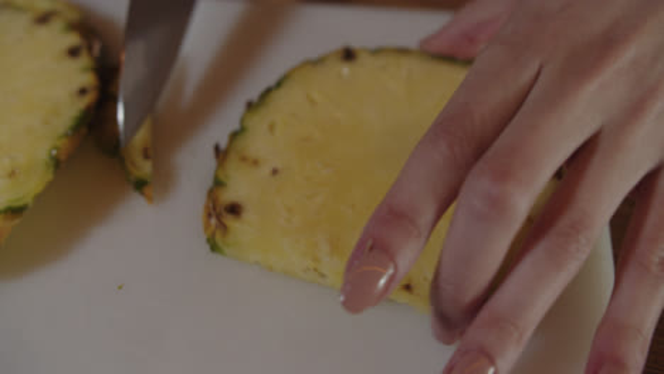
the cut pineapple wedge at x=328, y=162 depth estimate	25 cm
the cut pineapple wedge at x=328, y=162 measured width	7 cm
